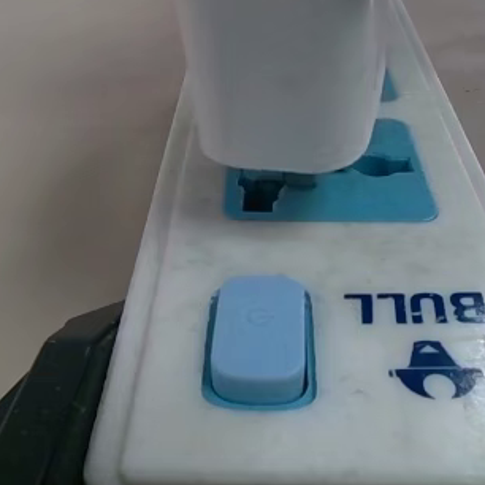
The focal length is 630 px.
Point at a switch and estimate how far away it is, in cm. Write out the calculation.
Position in the image: (259, 343)
Edges: (206, 342), (313, 342)
Span in pixels = 313 - 206 = 107 px
Real span ≈ 1.3 cm
Distance = focal length * real span / span in pixels = 630 * 1.3 / 107 = 7.7 cm
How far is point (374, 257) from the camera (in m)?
0.089
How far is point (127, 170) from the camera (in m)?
0.169
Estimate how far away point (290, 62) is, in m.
0.074
